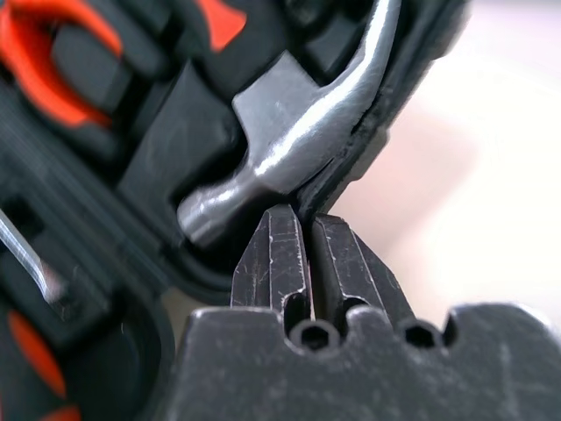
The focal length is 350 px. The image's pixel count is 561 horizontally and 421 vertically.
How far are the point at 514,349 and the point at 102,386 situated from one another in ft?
0.416

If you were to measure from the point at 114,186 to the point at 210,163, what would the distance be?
0.045 metres

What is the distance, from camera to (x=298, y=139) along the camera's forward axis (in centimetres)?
9.7

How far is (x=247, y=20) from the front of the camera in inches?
3.97

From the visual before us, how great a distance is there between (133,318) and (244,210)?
6.3cm

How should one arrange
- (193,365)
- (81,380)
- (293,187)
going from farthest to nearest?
(81,380) > (293,187) > (193,365)

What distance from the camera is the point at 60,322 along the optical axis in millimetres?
118

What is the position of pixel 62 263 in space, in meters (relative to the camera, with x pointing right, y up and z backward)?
(-0.079, -0.021, -0.125)

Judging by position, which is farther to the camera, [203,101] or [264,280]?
[203,101]

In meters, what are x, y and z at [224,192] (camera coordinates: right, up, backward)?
(-0.016, 0.004, -0.102)

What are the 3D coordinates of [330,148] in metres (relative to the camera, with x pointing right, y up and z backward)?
(0.014, 0.016, -0.097)

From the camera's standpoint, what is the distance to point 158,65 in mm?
128

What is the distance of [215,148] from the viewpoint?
0.114 meters

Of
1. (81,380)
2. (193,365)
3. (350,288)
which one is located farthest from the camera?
(81,380)

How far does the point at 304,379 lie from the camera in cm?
4.2

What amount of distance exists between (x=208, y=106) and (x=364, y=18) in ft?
0.177

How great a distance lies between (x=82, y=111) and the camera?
0.444 feet

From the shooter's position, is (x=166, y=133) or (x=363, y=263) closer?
(x=363, y=263)

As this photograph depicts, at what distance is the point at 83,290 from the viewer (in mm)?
122

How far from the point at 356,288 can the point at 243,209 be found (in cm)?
4.7

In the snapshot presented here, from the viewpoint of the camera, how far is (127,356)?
123 millimetres
